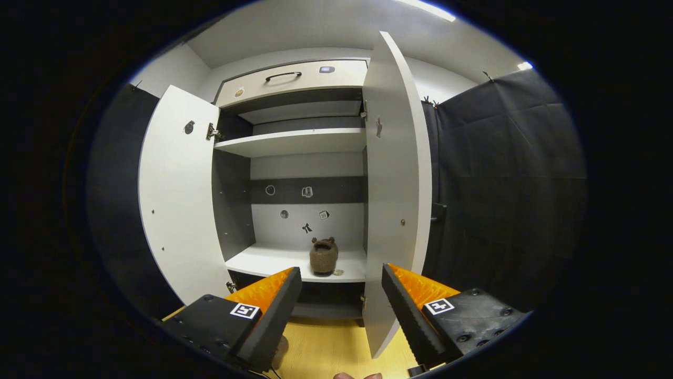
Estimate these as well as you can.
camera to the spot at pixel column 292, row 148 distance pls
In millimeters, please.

about 562 mm

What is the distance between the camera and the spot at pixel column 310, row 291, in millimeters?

about 580 mm

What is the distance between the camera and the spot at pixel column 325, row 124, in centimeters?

about 65.7 cm

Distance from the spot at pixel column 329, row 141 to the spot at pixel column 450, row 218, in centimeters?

about 96.6 cm

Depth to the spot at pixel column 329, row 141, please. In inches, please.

about 19.2 in

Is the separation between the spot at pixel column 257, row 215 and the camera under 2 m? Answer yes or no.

yes

